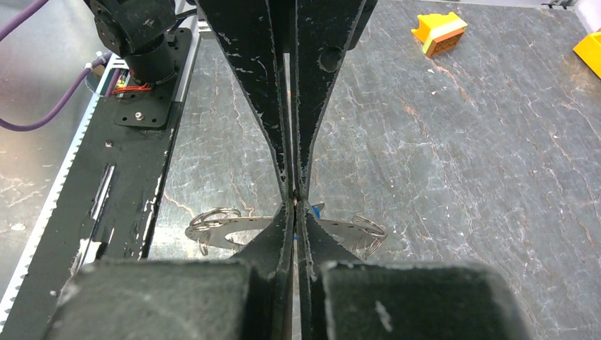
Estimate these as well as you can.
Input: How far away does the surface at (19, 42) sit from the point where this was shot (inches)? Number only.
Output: 18.8
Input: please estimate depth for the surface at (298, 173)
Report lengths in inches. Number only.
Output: 5.4
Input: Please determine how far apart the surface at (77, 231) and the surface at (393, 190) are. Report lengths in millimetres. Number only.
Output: 381
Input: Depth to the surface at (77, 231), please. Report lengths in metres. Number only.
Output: 0.347
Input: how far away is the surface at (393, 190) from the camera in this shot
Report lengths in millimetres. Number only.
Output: 396
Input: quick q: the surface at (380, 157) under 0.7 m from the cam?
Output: yes
